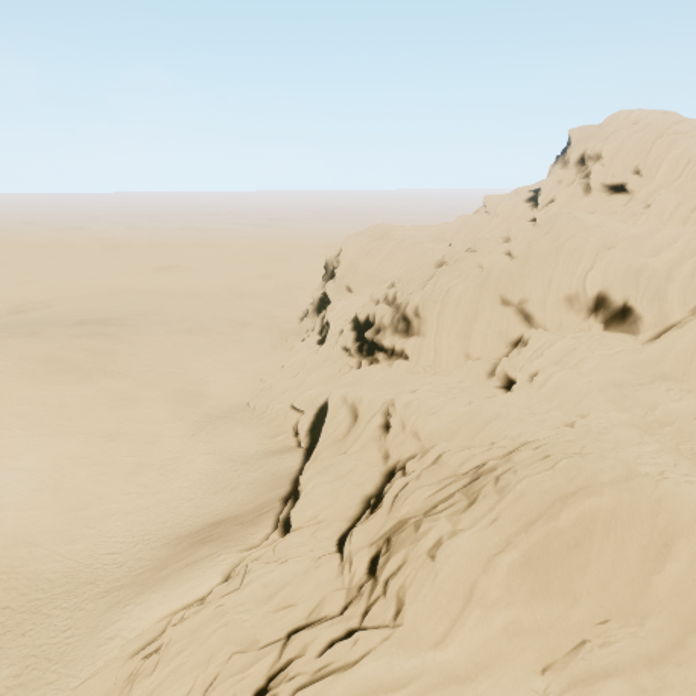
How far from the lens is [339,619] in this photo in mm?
15602

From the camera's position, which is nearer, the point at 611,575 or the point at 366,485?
the point at 611,575

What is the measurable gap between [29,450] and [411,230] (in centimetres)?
4897

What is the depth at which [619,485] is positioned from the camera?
1549 cm

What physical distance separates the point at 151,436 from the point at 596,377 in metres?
30.7

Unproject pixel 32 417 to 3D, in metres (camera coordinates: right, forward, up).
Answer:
(-23.98, 34.77, -5.27)

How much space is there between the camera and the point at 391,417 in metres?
26.2

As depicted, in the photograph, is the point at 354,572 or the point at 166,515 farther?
the point at 166,515

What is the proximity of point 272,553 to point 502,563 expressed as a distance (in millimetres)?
10126

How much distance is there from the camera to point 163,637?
19240 mm

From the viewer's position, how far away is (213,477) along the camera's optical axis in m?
34.5

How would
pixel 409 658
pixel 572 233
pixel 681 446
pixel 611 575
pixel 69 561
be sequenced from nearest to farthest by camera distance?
1. pixel 409 658
2. pixel 611 575
3. pixel 681 446
4. pixel 69 561
5. pixel 572 233

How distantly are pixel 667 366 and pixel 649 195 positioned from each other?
43.8ft

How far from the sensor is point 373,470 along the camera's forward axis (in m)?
24.3

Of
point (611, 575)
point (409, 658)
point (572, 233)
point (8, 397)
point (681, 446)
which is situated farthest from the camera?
point (8, 397)

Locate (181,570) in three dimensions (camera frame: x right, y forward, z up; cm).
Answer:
(-873, 2504, -1154)

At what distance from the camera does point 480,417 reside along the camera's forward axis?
23193 millimetres

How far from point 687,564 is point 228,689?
1384 centimetres

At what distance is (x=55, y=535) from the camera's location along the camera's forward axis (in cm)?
2772

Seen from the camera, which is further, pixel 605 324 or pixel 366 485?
pixel 605 324

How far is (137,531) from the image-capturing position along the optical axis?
29.3 meters

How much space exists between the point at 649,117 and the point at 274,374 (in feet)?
127

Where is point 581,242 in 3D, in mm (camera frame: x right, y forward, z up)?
(13048, 28982, 6059)
